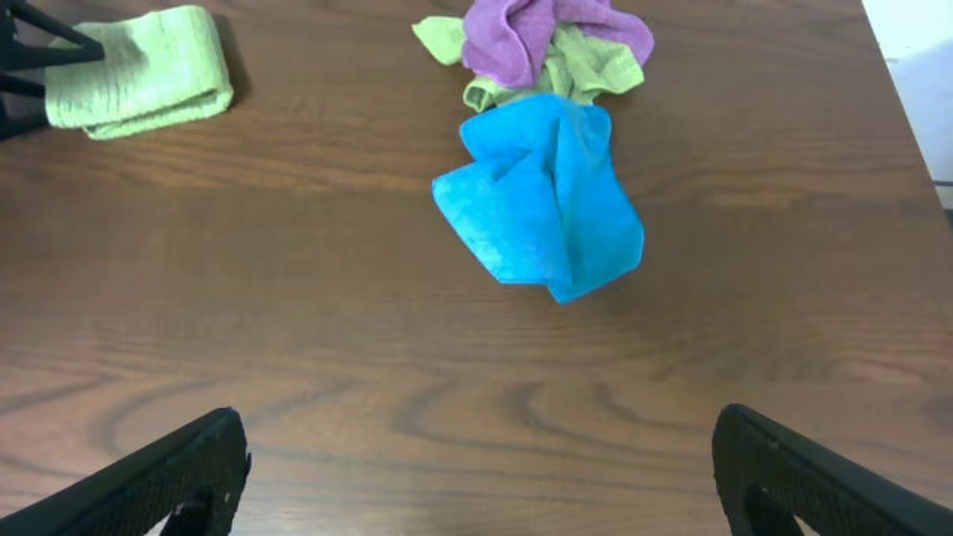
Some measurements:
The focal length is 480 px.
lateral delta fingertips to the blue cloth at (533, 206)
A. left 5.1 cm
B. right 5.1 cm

B

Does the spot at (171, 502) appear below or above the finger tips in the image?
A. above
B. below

B

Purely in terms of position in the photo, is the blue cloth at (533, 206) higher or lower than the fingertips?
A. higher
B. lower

A

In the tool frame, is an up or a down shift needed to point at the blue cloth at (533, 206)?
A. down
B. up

A

